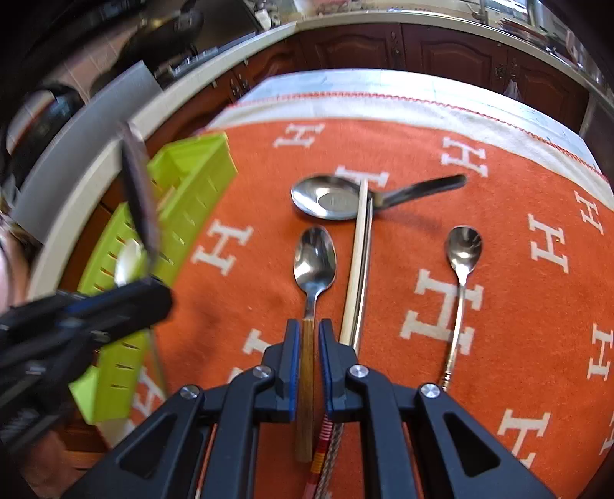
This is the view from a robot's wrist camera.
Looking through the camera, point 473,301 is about 0.117 m away.
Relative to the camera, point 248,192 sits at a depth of 0.208 m.
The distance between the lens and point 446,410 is 0.054 m.
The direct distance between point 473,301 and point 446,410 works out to 0.088 m.
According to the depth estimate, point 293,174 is 0.202 m from the camera.
